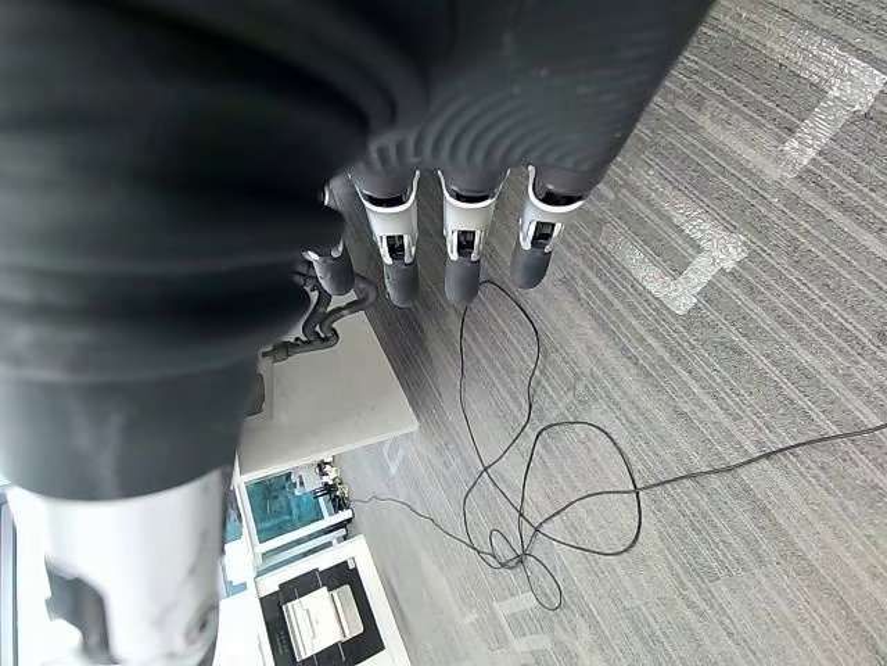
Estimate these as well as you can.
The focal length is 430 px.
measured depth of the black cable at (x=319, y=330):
53 inches.
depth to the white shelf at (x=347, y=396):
63 inches.
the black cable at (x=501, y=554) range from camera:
53 inches.
